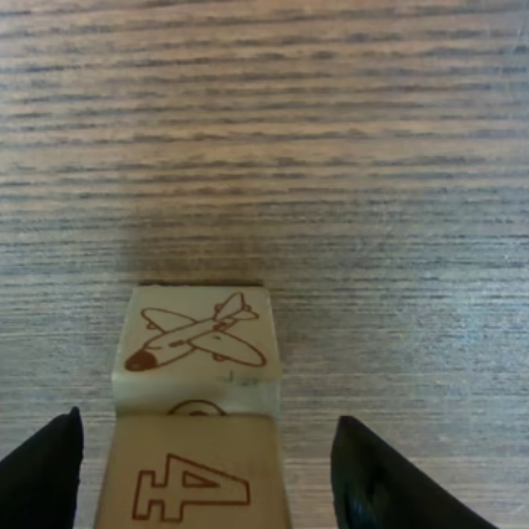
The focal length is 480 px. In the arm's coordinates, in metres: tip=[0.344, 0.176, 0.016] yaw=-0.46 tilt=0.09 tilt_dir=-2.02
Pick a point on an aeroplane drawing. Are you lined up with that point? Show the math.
Aeroplane drawing: pixel (190, 335)
Where the gripper would land: (207, 349)
Gap right in the image ≈ -0.003 m
Gap up in the image ≈ 0.020 m
Image right, in the arm's axes = (cos(yaw), sin(yaw)) = (cos(-0.46), sin(-0.46)) = (0.896, -0.444)
Image up, in the arm's axes = (-sin(yaw), cos(yaw)) = (0.444, 0.896)
Move = gap right × image right + gap up × image up = -0.003 × (0.896, -0.444) + 0.020 × (0.444, 0.896) = (0.006, 0.019) m
Goal = tip + move = (0.344, 0.176) + (0.006, 0.019) = (0.350, 0.195) m
Distance to move = √(0.006² + 0.019²) = 0.01992 m
Lined up (within 0.02 m)? 0.01992 < 0.02, so yes
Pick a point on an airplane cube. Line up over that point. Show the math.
Airplane cube: pixel (197, 368)
Where the gripper would land: (207, 349)
Gap right in the image ≈ -0.001 m
Gap up in the image ≈ 0.020 m (measured parallel to the ground, though from here the point appears below the landing spot)
Image right, in the arm's axes = (cos(yaw), sin(yaw)) = (cos(-0.46), sin(-0.46)) = (0.896, -0.444)
Image up, in the arm's axes = (-sin(yaw), cos(yaw)) = (0.444, 0.896)
Move = gap right × image right + gap up × image up = -0.001 × (0.896, -0.444) + 0.020 × (0.444, 0.896) = (0.008, 0.018) m
Goal = tip + move = (0.344, 0.176) + (0.008, 0.018) = (0.352, 0.194) m
Distance to move = √(0.008² + 0.018²) = 0.01970 m
Lined up already (within 0.02 m)? 0.01970 < 0.02, so yes
